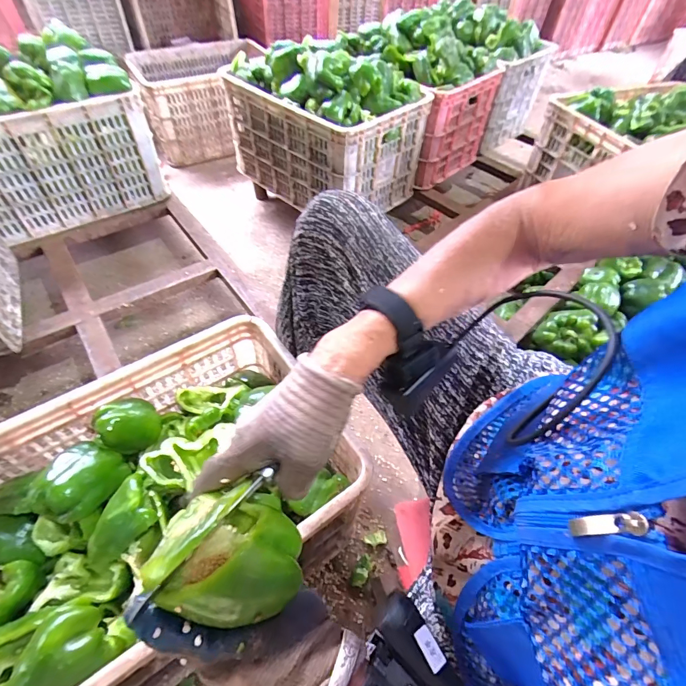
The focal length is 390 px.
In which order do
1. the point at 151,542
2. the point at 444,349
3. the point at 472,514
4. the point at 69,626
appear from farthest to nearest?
the point at 151,542 → the point at 69,626 → the point at 444,349 → the point at 472,514

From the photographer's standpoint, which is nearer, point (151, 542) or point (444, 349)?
point (444, 349)

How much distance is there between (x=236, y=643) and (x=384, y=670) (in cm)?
9.8

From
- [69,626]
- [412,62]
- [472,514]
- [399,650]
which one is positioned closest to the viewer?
[399,650]

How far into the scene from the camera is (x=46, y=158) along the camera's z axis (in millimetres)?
909

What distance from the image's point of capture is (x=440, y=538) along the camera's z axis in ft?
1.032

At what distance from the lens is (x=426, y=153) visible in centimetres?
116.2

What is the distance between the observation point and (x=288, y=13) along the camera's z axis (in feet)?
4.982

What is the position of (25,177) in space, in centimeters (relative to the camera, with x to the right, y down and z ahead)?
(-74.1, -38.6, 91.2)

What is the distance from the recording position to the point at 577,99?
1058 mm

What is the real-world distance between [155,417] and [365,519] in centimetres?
41.8

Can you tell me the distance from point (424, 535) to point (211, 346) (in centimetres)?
43.1

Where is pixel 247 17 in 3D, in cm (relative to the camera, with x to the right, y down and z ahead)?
(-38.1, -130.7, 156.9)

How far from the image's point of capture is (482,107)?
1.252 meters

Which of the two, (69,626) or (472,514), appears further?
(69,626)

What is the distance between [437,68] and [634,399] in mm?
1184

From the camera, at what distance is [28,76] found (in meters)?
0.834

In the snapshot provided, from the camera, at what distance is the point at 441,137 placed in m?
1.153

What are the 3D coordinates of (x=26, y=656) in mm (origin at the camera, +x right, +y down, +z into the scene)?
(-324, 321, 400)

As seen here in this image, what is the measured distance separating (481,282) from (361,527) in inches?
22.37

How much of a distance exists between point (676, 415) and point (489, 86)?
1.356 meters

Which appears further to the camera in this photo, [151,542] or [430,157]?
[430,157]

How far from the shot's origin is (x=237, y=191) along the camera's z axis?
1.401 meters
